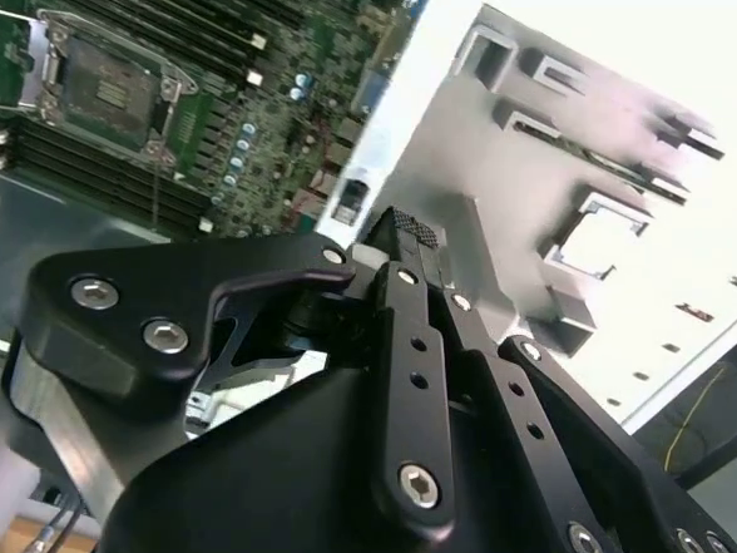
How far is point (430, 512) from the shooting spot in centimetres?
6.2

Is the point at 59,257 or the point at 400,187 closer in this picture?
the point at 59,257

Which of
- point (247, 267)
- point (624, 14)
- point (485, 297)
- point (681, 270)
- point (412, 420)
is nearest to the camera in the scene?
point (412, 420)

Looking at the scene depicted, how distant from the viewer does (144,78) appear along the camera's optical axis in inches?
12.56

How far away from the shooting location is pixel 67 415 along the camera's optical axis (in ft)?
0.23

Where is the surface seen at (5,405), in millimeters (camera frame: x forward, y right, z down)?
(82, -60, 21)

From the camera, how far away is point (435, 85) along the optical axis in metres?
0.17

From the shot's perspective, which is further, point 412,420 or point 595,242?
point 595,242

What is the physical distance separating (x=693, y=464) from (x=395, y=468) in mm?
2135

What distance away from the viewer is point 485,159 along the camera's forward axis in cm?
35.4

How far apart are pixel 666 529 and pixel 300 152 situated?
0.31 metres

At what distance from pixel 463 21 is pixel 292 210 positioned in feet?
0.75

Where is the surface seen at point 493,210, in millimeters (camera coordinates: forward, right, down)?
(375, 94, -50)

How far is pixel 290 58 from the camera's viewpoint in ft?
1.02

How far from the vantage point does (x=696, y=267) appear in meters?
0.40

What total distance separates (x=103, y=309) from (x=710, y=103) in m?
0.39

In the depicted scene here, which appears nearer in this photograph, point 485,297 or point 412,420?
point 412,420

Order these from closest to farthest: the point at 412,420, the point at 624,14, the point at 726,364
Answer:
1. the point at 412,420
2. the point at 624,14
3. the point at 726,364

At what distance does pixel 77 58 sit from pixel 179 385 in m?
0.33

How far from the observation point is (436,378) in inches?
3.48

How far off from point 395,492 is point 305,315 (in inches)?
2.15

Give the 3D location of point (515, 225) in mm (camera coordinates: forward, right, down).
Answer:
(381, 113, -40)

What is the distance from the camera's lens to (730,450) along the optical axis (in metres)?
1.67
